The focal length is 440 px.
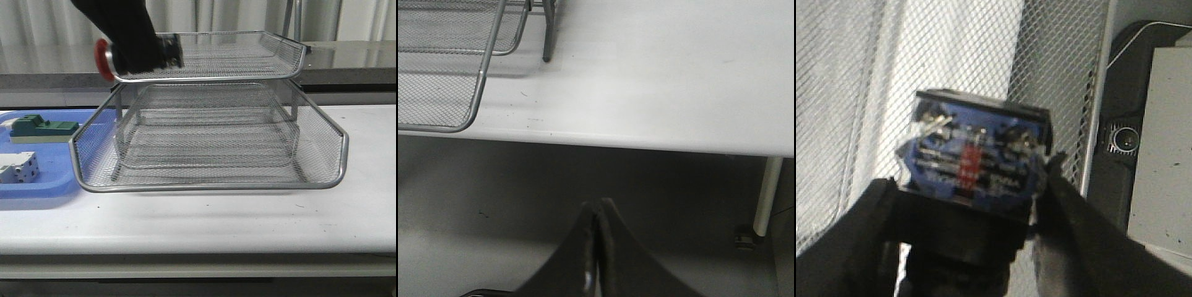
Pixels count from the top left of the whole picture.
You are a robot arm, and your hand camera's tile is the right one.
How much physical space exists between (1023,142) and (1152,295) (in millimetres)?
48

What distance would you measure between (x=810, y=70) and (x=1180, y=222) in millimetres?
631

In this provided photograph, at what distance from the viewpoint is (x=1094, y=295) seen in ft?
0.246

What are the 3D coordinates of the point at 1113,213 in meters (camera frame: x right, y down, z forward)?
(0.244, 0.130, 0.935)

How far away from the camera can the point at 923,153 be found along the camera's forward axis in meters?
0.110

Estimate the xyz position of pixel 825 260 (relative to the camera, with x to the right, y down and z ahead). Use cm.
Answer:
(-3.0, 2.0, 7.8)

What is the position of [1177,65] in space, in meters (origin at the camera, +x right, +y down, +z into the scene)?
(0.333, -0.151, 0.807)

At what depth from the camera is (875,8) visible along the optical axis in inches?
12.36

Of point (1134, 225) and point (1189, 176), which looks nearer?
point (1189, 176)

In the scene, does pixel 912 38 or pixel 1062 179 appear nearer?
pixel 1062 179

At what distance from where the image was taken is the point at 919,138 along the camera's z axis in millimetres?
110

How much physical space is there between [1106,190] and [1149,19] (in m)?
0.382

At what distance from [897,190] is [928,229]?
13 mm

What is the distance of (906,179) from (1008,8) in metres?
0.235

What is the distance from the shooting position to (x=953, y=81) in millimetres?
319

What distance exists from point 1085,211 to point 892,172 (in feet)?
0.797

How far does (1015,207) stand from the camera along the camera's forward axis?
108 millimetres

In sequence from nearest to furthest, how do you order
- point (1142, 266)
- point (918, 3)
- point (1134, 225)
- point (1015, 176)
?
point (1142, 266) < point (1015, 176) < point (918, 3) < point (1134, 225)

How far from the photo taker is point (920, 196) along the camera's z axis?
4.32 inches

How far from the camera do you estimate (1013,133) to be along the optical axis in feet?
0.354

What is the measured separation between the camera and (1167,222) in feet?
2.516

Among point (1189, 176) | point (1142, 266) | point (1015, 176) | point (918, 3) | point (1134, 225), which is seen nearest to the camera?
point (1142, 266)

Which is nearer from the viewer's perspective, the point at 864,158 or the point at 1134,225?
the point at 864,158
